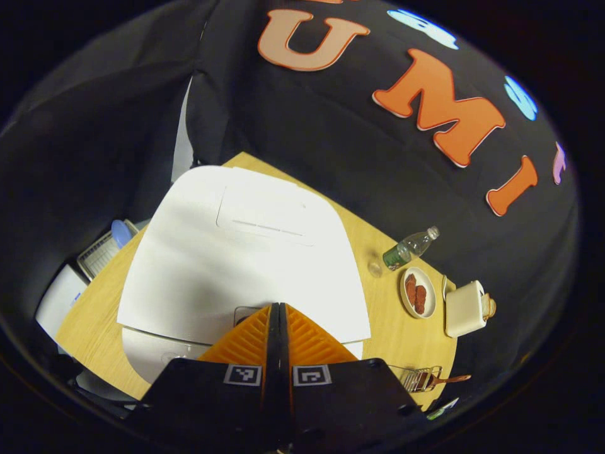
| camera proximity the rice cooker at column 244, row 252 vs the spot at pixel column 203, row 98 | rice cooker at column 244, row 252 |
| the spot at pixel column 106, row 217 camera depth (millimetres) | 564 |
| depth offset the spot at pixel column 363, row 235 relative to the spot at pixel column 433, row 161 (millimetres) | 167 |
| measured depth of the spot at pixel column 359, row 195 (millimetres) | 652 |
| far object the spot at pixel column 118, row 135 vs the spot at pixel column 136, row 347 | spot at pixel column 118, row 135 |
